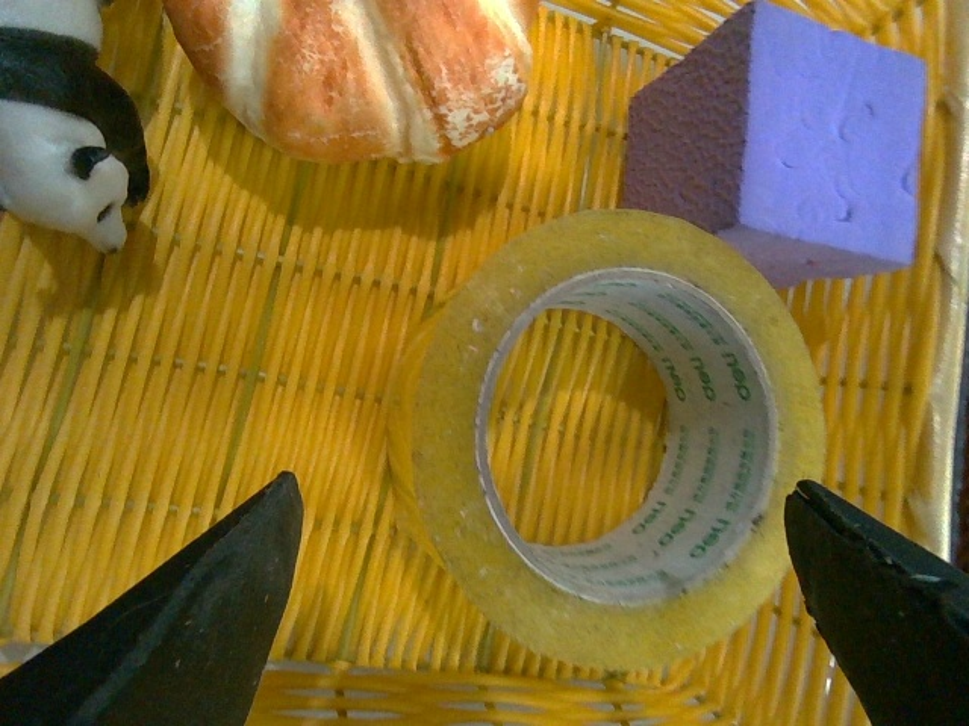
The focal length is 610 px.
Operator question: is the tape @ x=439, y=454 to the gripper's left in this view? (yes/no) Yes
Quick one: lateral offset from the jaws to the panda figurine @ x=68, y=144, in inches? Left 3.8 in
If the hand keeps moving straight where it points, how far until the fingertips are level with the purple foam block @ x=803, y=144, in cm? Around 8.3 cm
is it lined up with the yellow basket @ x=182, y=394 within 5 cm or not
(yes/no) No
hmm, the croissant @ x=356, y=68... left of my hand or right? Left
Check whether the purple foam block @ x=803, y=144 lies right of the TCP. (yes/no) Yes
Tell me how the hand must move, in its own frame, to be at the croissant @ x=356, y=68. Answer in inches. Left 1.5 in; up 2.4 in; forward 3.1 in
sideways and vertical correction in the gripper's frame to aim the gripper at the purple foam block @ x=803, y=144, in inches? Right 2.9 in; up 1.7 in
